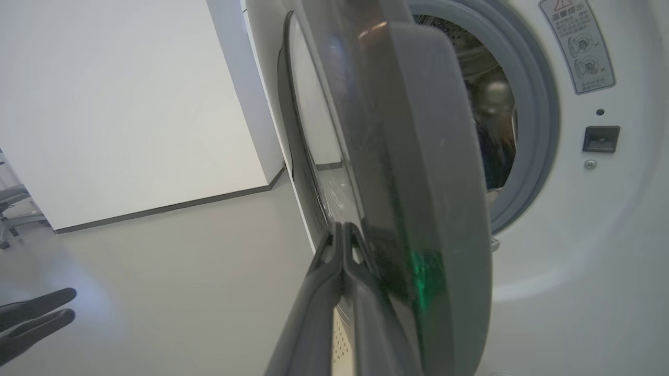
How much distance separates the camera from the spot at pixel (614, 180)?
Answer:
The spot at pixel (614, 180) sits about 18.9 cm away.
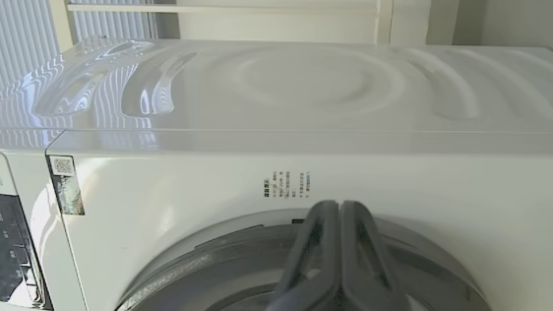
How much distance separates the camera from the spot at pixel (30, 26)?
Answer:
The spot at pixel (30, 26) sits about 119.6 cm away.
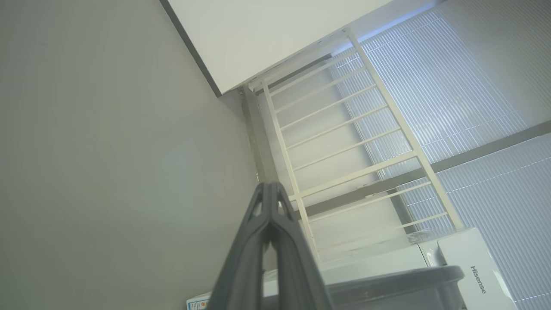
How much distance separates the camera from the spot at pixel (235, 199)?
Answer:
The spot at pixel (235, 199) sits about 107.3 cm away.
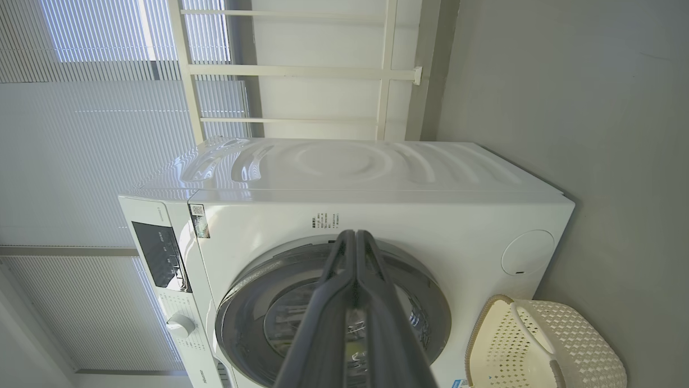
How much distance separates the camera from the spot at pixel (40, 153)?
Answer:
The spot at pixel (40, 153) sits about 115.4 cm away.
